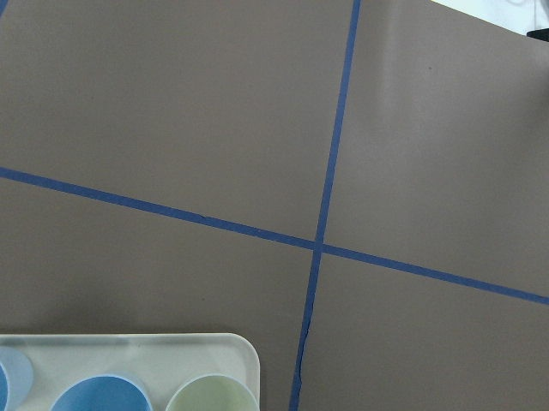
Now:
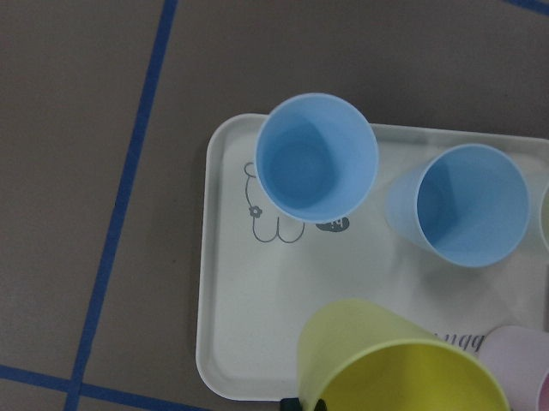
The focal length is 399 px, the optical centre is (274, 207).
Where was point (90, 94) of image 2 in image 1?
out of view
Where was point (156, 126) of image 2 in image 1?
out of view
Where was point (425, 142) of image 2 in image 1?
[127, 343]
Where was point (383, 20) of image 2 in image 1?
[91, 236]
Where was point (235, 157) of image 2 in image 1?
out of view
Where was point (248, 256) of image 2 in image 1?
out of view
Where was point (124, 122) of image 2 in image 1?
out of view
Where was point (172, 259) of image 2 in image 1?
out of view
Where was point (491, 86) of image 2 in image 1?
[192, 286]
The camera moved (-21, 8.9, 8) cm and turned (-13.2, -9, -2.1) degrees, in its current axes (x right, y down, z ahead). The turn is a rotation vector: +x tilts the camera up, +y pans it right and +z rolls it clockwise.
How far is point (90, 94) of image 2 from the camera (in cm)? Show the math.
Match in image 1: out of view, so can't triangulate
Estimated depth ≈ 31.8 cm
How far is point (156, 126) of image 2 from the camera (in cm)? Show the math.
Match in image 1: out of view, so can't triangulate
Estimated depth ≈ 32.2 cm
